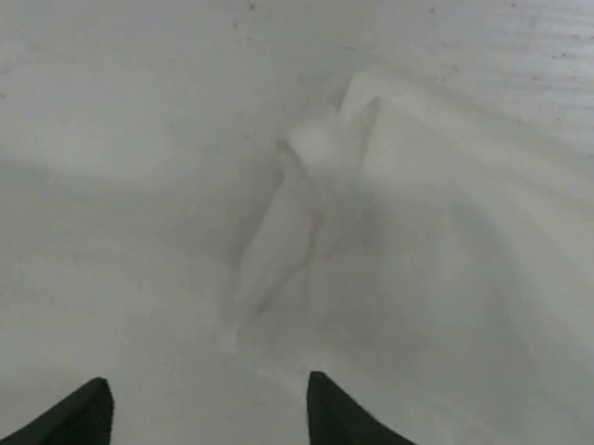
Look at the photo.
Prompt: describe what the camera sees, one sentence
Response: A thin, creased whitish sheet, possibly cloth, lies on a pale speckled surface, with two dark gripper tips at the bottom edge.

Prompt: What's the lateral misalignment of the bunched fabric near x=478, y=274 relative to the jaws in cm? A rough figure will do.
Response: 9 cm to the right.

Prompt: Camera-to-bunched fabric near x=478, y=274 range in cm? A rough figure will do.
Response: About 20 cm.

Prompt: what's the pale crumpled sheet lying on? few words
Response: a whitish, speckled flat surface

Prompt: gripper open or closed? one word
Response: open

